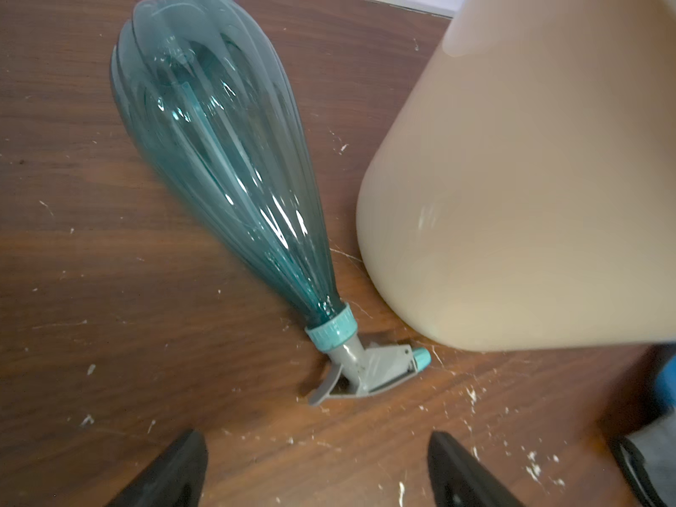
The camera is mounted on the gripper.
**Work out which of the spot at pixel x=440, y=382 and the spot at pixel x=178, y=410 is closer to the camera.**
spot at pixel x=178, y=410

**Work out how far the spot at pixel x=40, y=74 is from the camera's viewpoint. [inches] Round it. Digits only.**
7

**distance camera the spot at pixel x=565, y=278
[inches] Round it. Digits only.**
4

**How far is the spot at pixel x=178, y=410 away from the spot at pixel x=144, y=91, in inches? Round it. Digits only.**
6

**Along the viewing direction, how far away is the spot at pixel x=545, y=74, in inches? Round it. Digits only.**
4

**I'd like the distance from the camera to the spot at pixel x=88, y=46. [inches] Round it. Digits only.**
8

**For this image, determine the depth of the spot at pixel x=144, y=91. [inches] Round it. Digits only.**
5

